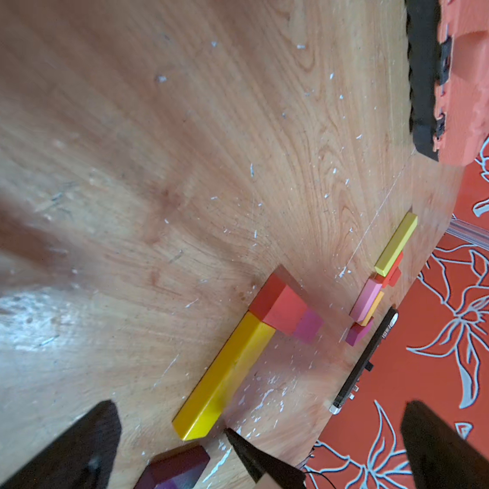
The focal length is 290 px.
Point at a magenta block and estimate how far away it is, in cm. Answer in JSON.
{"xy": [310, 324], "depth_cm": 27.6}
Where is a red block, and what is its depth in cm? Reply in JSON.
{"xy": [278, 306], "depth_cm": 20.8}
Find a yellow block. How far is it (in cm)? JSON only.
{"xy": [224, 376], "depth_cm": 20.0}
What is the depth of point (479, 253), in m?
0.809
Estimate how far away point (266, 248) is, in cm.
19.0
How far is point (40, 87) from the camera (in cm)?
7.7
